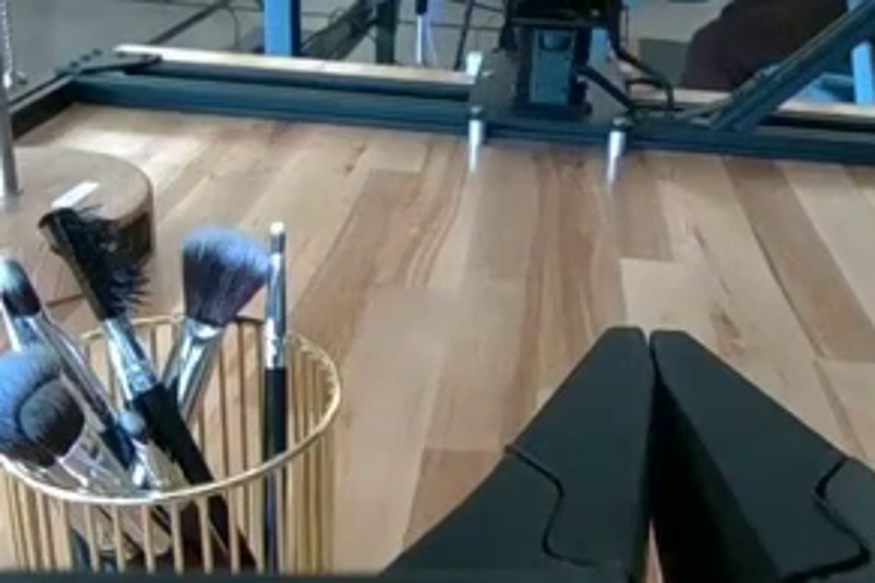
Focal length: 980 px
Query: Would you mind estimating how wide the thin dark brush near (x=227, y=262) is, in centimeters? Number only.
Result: 2.2
